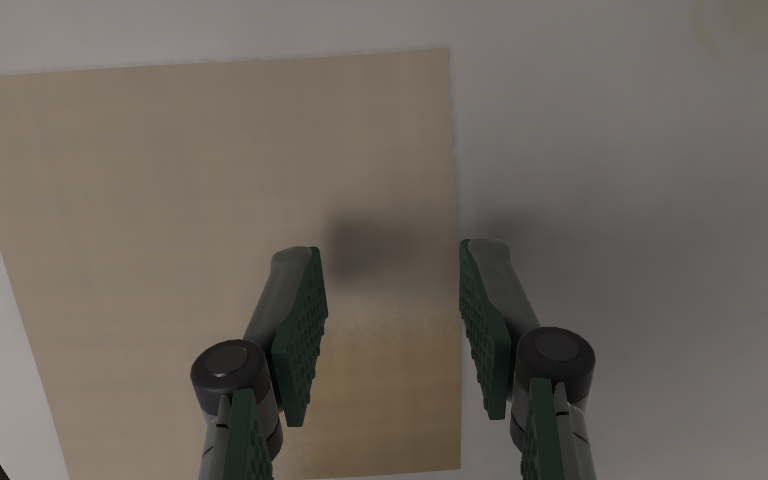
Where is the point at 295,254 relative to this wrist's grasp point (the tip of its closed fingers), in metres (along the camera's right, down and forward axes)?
(-0.026, -0.014, 0.001)

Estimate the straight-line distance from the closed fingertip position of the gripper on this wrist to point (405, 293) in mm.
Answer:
33

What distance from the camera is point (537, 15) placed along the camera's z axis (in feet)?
0.474

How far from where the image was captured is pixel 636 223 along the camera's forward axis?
0.162 meters

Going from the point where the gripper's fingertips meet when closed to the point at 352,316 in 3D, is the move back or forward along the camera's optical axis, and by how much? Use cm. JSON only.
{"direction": "forward", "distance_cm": 3.5}

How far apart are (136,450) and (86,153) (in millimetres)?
110

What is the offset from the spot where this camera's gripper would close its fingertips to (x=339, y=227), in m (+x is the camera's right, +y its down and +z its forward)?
(-0.017, -0.022, 0.026)

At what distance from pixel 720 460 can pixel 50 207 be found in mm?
253

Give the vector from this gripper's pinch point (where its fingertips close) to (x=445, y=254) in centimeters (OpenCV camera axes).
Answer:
(1.8, -1.3, 2.9)

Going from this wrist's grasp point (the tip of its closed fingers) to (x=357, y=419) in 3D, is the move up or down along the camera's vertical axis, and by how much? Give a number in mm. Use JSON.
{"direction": "down", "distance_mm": 48}

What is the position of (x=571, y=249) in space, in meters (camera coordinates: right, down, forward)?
(0.062, 0.003, 0.164)

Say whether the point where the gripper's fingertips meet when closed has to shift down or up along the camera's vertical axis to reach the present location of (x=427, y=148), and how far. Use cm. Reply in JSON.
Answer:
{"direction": "up", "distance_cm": 4.6}

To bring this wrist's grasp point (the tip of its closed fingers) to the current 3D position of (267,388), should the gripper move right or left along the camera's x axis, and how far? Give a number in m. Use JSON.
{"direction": "left", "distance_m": 0.026}

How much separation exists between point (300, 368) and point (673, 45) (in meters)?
0.139

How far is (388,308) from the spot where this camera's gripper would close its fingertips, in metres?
0.035

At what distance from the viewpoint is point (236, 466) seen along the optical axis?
0.264 ft

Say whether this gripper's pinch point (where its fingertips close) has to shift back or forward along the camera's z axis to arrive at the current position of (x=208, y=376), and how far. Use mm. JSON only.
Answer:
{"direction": "back", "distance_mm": 38}

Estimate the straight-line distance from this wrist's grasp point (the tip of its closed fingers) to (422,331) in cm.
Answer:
4.1

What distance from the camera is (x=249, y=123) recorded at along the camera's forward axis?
152 mm

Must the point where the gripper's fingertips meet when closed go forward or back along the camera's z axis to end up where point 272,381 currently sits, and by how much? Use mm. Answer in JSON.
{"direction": "back", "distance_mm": 20}
